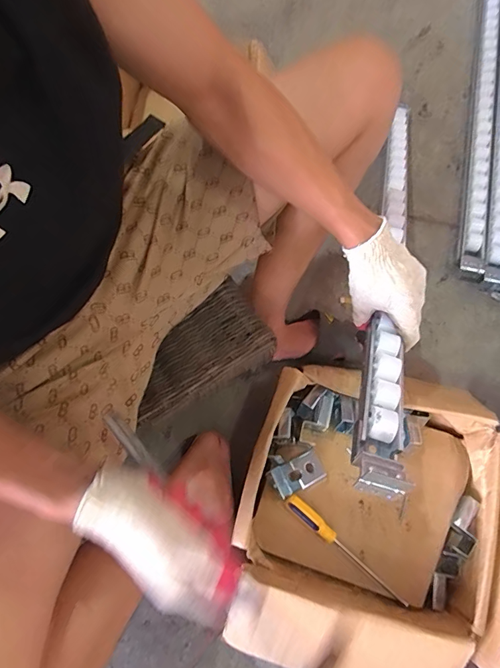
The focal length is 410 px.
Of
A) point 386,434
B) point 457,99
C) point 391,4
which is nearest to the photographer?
point 386,434

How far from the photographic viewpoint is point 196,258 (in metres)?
0.498

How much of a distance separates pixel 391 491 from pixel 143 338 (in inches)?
12.37

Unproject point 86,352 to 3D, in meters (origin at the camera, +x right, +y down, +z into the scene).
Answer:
(-0.178, 0.021, 0.447)

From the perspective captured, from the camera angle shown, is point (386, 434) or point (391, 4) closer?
point (386, 434)

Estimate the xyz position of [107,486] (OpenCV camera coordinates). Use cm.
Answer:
(-11.9, 12.7, 34.2)

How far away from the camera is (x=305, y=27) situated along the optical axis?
1.129 meters

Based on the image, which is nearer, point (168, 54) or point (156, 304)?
point (168, 54)

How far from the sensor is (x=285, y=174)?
17.12 inches

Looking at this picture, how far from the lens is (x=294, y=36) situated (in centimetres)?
113.7

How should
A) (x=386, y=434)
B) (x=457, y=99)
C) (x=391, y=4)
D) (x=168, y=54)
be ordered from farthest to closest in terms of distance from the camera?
(x=391, y=4) → (x=457, y=99) → (x=386, y=434) → (x=168, y=54)

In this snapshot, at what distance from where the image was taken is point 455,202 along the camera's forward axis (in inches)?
33.69

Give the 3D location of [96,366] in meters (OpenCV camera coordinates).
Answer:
(-0.170, 0.036, 0.457)

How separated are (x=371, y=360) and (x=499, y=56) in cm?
93.6

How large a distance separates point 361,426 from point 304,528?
267mm

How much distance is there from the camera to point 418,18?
1.142 meters

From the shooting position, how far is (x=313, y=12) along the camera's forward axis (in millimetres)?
1139

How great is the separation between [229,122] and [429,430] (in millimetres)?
561

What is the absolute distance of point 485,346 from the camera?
76.6 cm

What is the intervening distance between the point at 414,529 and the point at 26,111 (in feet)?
2.270

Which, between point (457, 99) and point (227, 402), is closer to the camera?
point (227, 402)

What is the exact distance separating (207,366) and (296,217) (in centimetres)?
23.1

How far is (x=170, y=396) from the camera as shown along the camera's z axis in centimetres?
54.1
